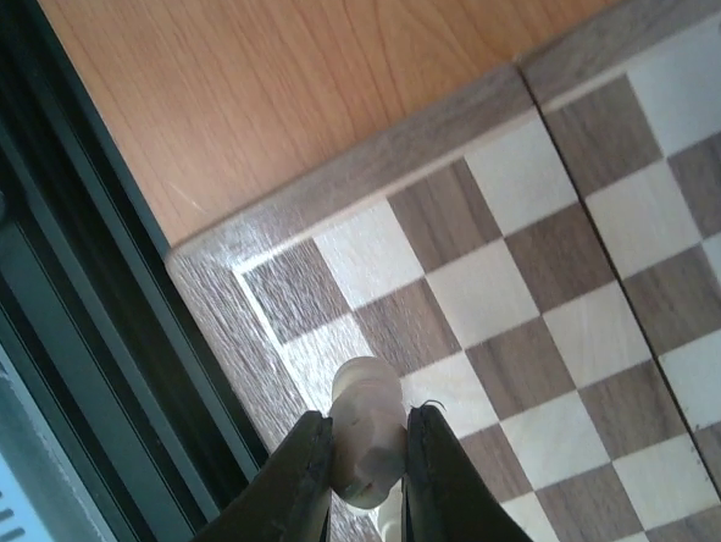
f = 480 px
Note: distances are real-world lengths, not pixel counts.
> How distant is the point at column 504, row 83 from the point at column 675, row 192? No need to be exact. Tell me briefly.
About 7 centimeters, straight-line.
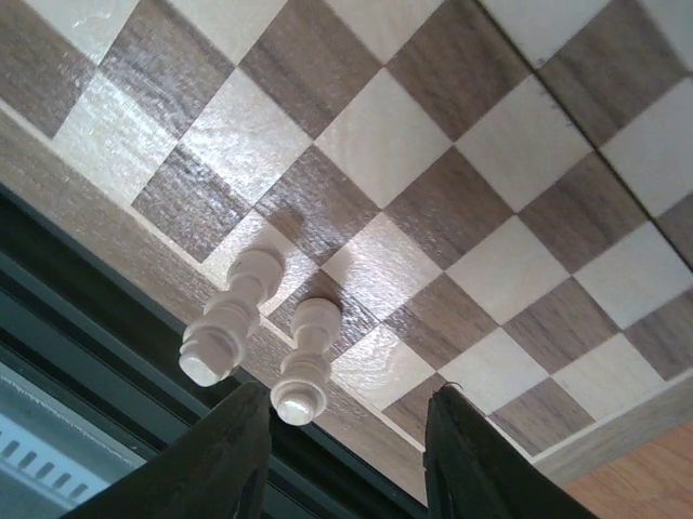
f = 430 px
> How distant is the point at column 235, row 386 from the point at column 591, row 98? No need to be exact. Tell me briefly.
About 20 centimeters, straight-line.
